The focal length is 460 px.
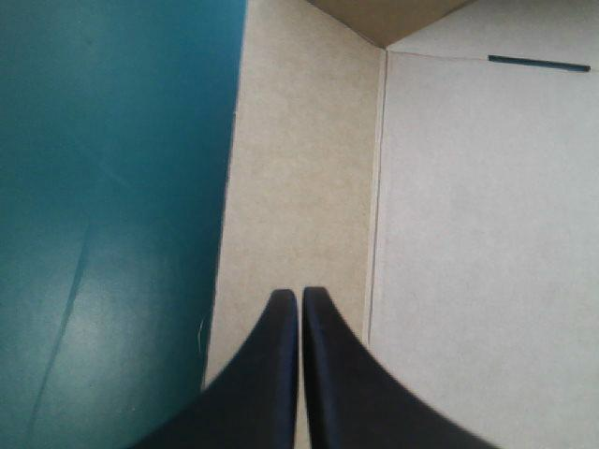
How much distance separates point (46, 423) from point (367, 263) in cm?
18.7

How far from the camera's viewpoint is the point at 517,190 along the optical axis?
26.4 centimetres

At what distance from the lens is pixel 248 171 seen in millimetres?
208

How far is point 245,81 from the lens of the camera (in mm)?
210

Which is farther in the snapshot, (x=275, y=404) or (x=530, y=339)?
(x=530, y=339)

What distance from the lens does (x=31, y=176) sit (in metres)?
0.258

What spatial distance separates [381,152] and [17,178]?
203mm

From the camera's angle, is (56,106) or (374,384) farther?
(56,106)

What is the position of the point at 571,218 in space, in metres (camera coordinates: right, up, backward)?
(0.155, -0.010, -0.263)

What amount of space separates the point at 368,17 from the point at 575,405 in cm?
23.7

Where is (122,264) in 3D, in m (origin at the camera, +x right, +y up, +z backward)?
(-0.094, -0.034, -0.253)

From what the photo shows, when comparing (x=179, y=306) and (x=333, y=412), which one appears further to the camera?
(x=179, y=306)

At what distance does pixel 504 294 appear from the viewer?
0.843 ft

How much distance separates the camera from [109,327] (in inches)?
9.79

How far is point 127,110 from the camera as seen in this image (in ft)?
0.869

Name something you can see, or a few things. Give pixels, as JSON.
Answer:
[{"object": "panel", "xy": [300, 167]}]

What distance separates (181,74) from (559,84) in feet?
0.720

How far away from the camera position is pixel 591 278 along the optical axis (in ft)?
0.851
